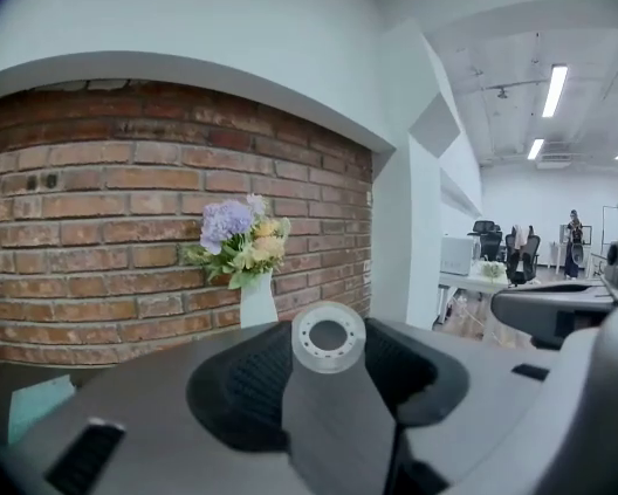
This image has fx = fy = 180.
how far point 248,86 from point 446,183
a. 1599 mm b. 842 mm c. 3036 mm
Answer: a.
What's the range from the camera to point 446,183?
a. 4520 mm b. 1203 mm c. 2907 mm d. 1870 mm
Answer: b.
When you look at this picture and think about how far things are from the camera, which would you say is nearer, point 248,86 or point 416,188?
a. point 416,188 b. point 248,86
Answer: b.
Estimate how far from the lens point 248,115 is.
a. 417 mm b. 659 mm
Answer: a.
How far are point 248,115 and point 416,188 from each other?
a. 230 mm b. 136 mm c. 663 mm d. 391 mm
Answer: c.
I'd like to know the distance between point 218,88 and point 248,186.
a. 164 mm b. 263 mm c. 102 mm
Answer: b.
the camera and point 268,214 less than 900 mm apart?
a. No b. Yes
Answer: b.
